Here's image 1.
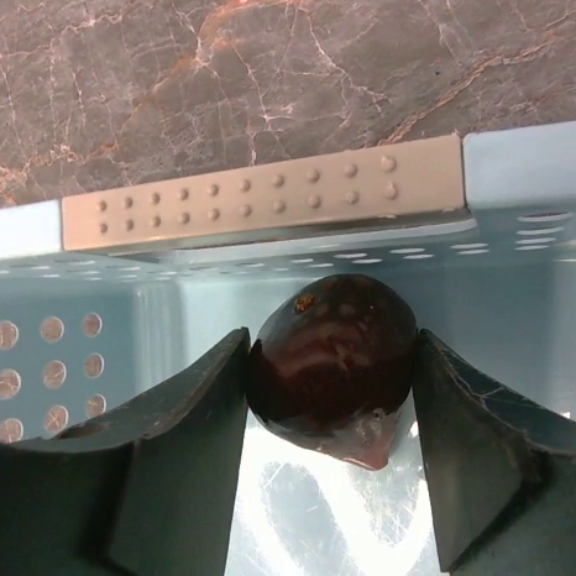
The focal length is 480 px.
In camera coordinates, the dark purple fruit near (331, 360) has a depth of 4.7 inches.
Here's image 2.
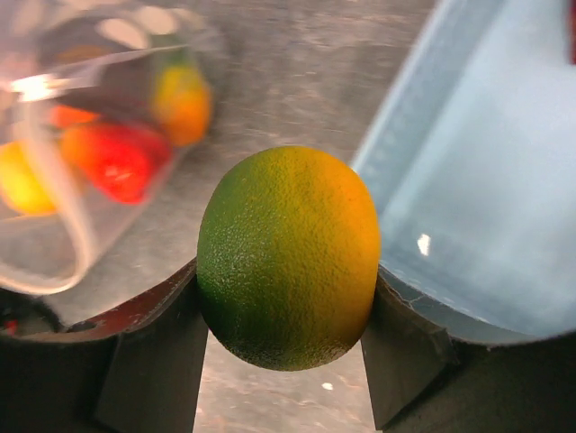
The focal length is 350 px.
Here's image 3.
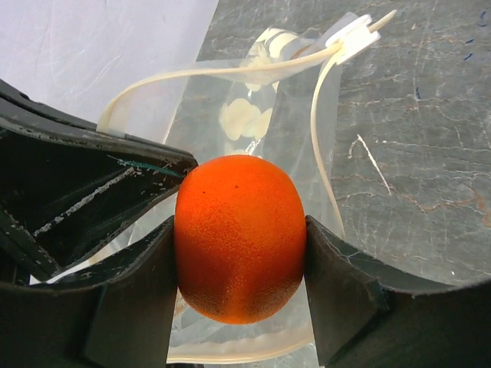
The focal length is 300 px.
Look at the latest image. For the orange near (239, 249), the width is 2.1 inches.
